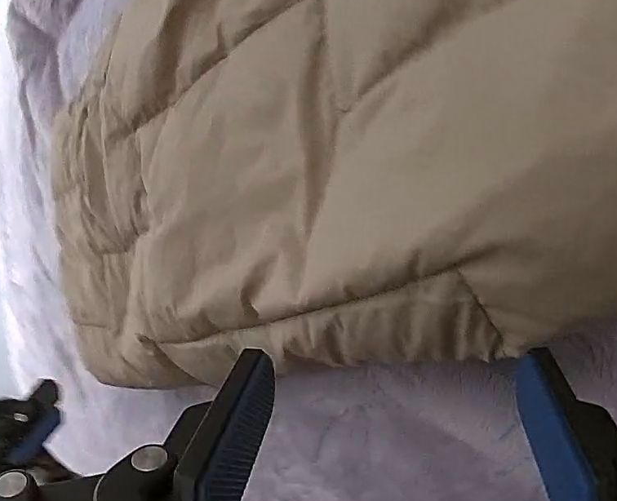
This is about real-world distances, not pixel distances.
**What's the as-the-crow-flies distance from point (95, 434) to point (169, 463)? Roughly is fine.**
Between point (95, 434) and point (169, 463), the distance is 65 cm.

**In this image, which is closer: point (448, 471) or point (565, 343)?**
Out of point (448, 471) and point (565, 343), closest to the camera is point (565, 343).

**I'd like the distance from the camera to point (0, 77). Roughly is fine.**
The distance between the lens and point (0, 77) is 92 cm.

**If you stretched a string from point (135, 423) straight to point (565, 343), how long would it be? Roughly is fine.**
Point (135, 423) and point (565, 343) sit about 48 cm from each other.

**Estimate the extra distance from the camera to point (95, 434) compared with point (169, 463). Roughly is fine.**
Depth-wise, point (95, 434) exceeds point (169, 463) by 55 cm.

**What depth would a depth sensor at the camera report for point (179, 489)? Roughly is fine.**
The distance between the lens and point (179, 489) is 7 cm.

